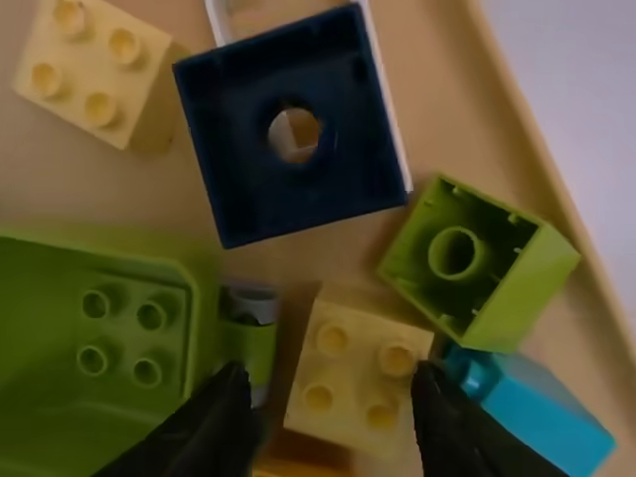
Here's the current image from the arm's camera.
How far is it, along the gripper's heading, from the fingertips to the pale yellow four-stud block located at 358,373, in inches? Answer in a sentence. The approach depth from the fingertips to the pale yellow four-stud block located at 358,373 is about 0.3 inches.
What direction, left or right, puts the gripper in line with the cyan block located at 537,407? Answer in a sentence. To center on the cyan block located at 537,407, the arm must translate right.
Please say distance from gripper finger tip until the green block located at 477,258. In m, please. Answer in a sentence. The green block located at 477,258 lies roughly 0.046 meters from the fingertips.
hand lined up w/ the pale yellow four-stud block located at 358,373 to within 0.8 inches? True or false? true
